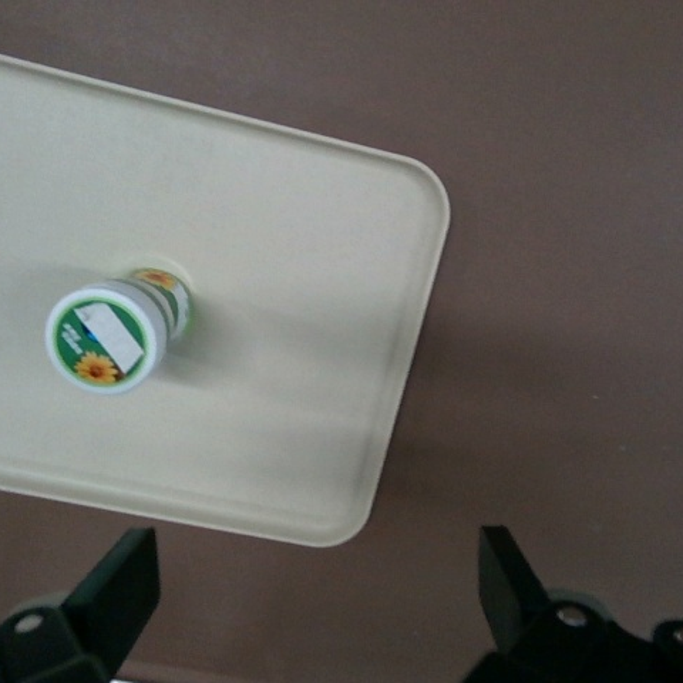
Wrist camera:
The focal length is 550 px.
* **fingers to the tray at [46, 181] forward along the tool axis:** 0.185 m.
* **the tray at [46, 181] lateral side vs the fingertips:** Left.
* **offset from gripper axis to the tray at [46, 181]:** Left 0.175 m and up 0.126 m.
